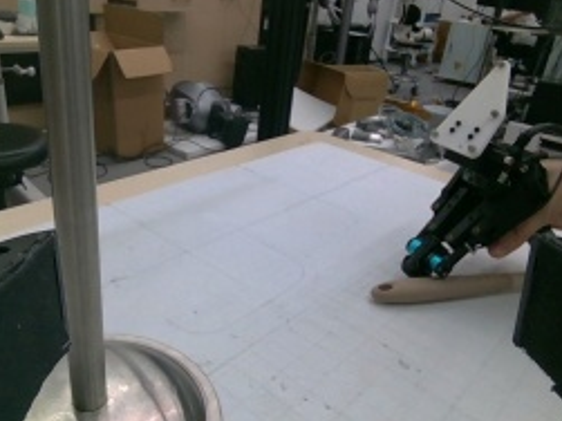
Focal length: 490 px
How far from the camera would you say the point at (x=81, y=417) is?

26.3 centimetres or so.

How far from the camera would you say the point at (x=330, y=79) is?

317.1 centimetres or so.

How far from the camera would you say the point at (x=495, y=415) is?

31.7 centimetres or so.

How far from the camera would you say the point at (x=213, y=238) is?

48.0 centimetres or so.

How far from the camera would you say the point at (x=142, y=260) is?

42.7 centimetres or so.

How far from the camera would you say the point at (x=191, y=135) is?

288.4 centimetres or so.

